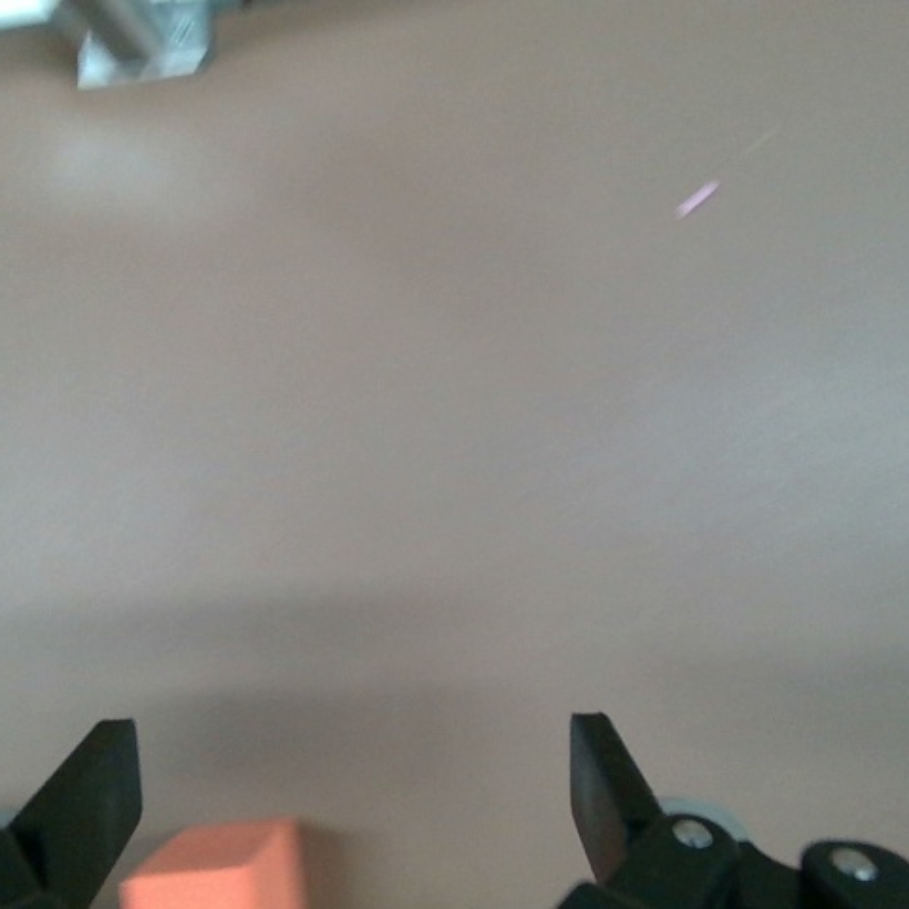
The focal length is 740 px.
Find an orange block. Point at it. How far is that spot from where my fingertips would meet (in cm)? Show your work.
Where the fingertips would meet: at (357, 724), depth ≈ 16.4 cm
Orange block: at (226, 866), depth ≈ 35.0 cm
Forward = object depth - fingertip depth = 35.0 - 16.4 = 18.6 cm
Right of the fingertips ≈ -7.6 cm
Down from the fingertips ≈ 13.7 cm
Total distance = sqrt(forward^2 + right^2 + down^2) = sqrt(18.6^2 + (-7.6)^2 + 13.7^2) = 24.3 cm
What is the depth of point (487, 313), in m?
0.406
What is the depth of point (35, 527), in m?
0.429
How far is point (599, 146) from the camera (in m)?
0.405
